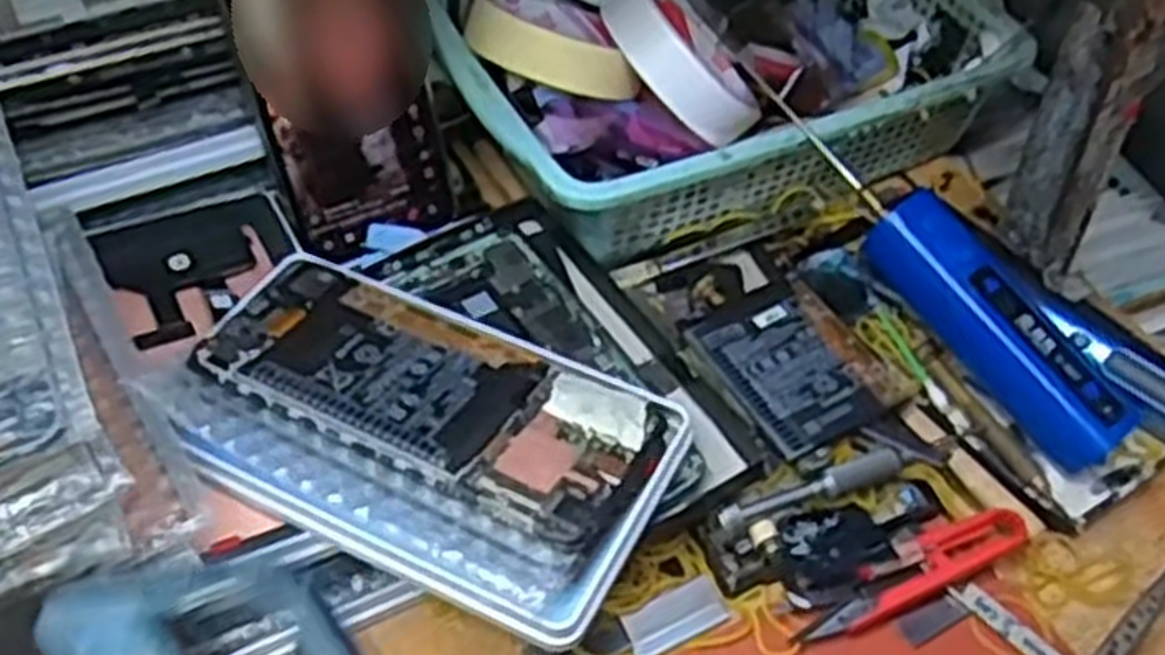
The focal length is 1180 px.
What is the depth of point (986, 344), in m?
0.485
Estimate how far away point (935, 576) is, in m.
0.444
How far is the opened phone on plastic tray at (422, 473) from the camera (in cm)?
42.3
